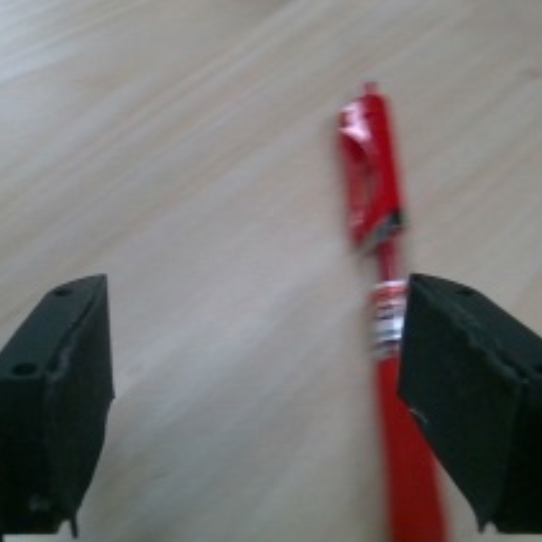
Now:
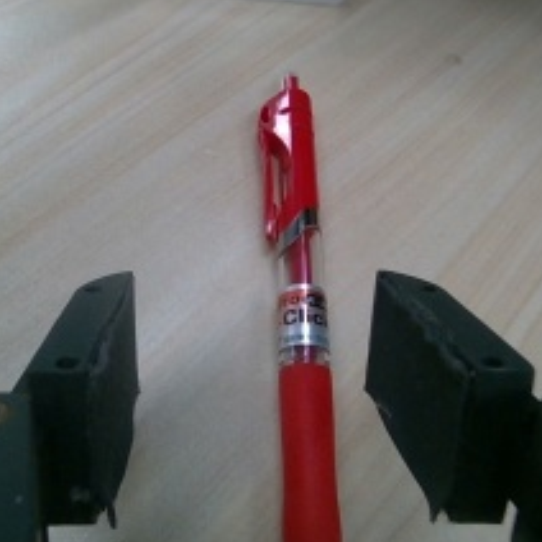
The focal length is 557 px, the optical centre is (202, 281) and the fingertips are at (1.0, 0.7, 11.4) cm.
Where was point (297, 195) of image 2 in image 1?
[380, 199]
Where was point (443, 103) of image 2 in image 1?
[527, 114]
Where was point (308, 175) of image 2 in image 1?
[388, 180]
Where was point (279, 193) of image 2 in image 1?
[364, 196]
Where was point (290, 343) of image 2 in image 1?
[382, 338]
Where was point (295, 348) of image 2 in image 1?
[387, 344]
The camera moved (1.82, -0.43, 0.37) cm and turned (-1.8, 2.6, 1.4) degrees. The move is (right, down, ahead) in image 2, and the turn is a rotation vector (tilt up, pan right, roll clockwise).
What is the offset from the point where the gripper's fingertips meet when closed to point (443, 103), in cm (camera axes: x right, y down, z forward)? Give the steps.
Match in image 1: (527, 114)
Lens distortion: small
With the camera's turn undone = (527, 114) rotated by (1.8, -2.6, -1.4) degrees = (493, 92)
Shift in x = 493 − 443 = 50 px
Pixels from centre = 493 − 202 = 291 px
Depth = (focal length × move right − pixels from centre × move ahead) / shift = (557 × 1.82 − 291 × 0.37) / 50 = (1013.74 − 107.67) / 50 = 906.07 / 50 = 18.1 cm
Right of the camera = (x − centre x) × depth / focal length = (443 − 202) × 18.1 / 557 = 7.8 cm
Down from the camera = (y − centre y) × depth / focal length = (103 − 281) × 18.1 / 557 = -5.8 cm
From the fingertips = (right, down, depth) − fingertips = (7.8, -5.8, 18.1) − (1.0, 0.7, 11.4) = (6.8, -6.5, 6.7) cm
If I closed now, would that point be between the fingertips? no
